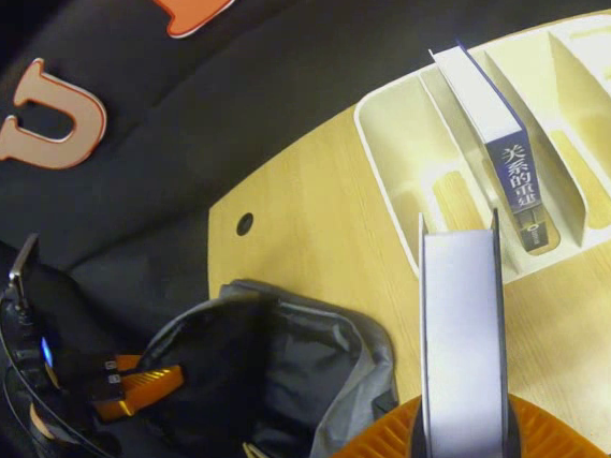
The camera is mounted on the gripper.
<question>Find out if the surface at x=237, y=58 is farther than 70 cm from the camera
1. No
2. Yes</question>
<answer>1.</answer>
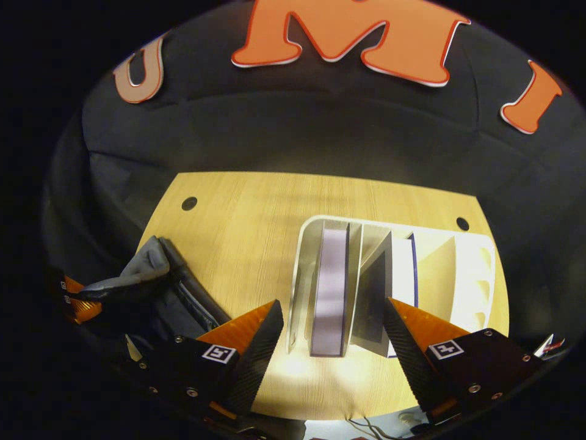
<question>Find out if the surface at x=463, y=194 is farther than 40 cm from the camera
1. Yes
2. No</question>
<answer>1.</answer>
